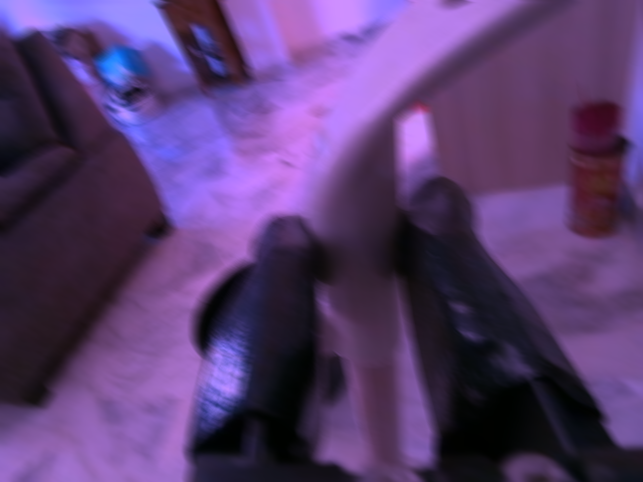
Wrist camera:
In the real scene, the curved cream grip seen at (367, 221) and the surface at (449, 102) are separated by 109.9 centimeters, point to point.
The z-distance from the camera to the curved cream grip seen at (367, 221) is 8.3 centimeters.
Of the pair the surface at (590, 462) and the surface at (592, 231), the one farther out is the surface at (592, 231).
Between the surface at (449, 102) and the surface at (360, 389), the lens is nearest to the surface at (360, 389).
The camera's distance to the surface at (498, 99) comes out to 103.8 centimeters.
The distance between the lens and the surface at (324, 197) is 7.9 centimeters.
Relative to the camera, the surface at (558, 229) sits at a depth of 103.2 centimeters.
